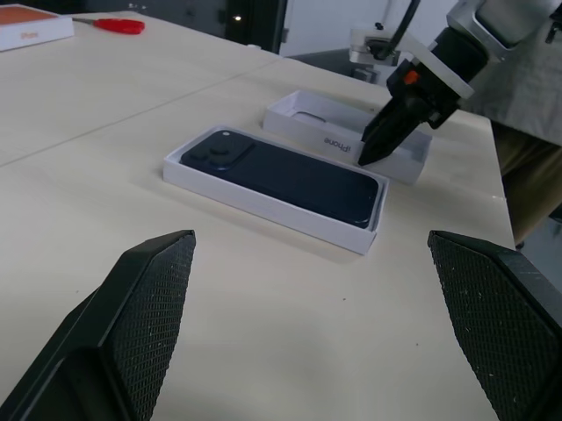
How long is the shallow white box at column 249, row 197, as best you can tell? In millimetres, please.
approximately 170 mm
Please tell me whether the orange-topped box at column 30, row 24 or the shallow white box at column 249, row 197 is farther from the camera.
the orange-topped box
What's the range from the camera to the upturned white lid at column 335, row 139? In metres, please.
approximately 0.37 m
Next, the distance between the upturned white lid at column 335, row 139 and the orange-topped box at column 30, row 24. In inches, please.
approximately 18 in
